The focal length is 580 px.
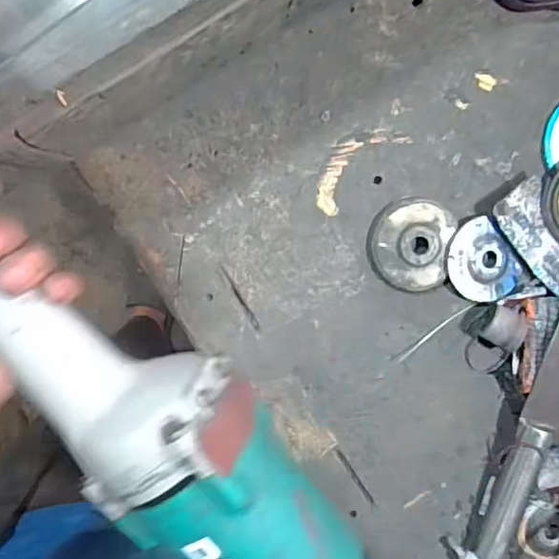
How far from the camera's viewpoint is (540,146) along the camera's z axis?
0.52 m

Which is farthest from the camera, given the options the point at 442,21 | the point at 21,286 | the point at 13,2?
the point at 442,21

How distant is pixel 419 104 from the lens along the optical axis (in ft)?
1.67

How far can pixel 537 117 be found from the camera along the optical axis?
0.52 m

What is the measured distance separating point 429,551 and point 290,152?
0.41 meters

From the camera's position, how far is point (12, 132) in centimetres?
37.7

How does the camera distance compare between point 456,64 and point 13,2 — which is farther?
point 456,64

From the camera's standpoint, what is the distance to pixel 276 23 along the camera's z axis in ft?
1.48

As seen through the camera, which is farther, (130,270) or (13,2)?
(130,270)

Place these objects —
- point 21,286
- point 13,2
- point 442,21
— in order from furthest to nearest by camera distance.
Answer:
1. point 442,21
2. point 13,2
3. point 21,286

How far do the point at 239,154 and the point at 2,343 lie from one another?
28.3cm

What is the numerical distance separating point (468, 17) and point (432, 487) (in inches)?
16.85

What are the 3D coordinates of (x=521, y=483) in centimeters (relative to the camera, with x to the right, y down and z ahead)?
(22.2, 18.7, 51.7)

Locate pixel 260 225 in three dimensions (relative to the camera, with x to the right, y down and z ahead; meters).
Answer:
(-0.017, -0.048, 0.519)

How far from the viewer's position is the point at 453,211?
1.693ft

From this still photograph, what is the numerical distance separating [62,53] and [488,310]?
0.40 metres

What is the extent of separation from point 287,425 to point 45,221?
11.06 inches

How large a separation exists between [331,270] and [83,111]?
24.5cm

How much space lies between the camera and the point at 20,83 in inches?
14.14

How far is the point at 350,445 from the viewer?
54.0 cm

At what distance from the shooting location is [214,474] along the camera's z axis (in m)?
0.28

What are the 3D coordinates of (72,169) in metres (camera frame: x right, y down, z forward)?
(-0.177, -0.094, 0.506)

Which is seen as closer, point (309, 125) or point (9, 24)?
point (9, 24)
